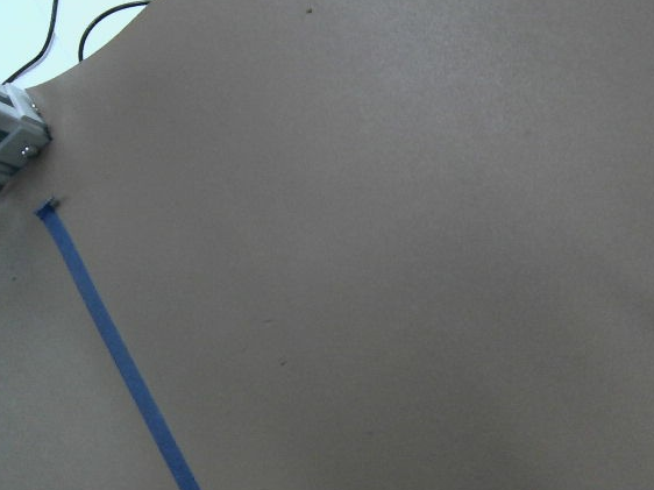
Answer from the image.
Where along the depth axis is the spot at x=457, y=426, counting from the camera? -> 22.6 centimeters
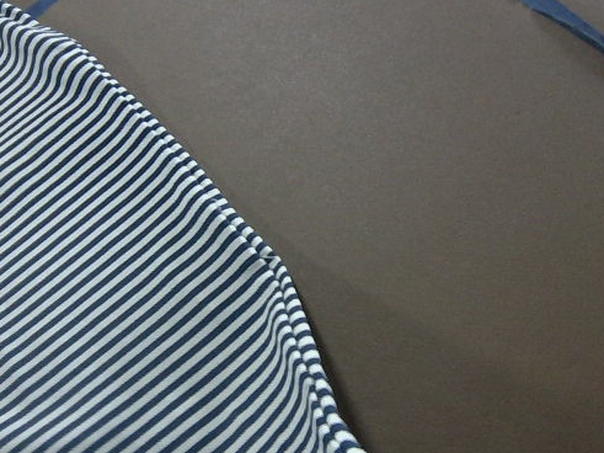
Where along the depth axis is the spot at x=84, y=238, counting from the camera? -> 26.1 centimeters
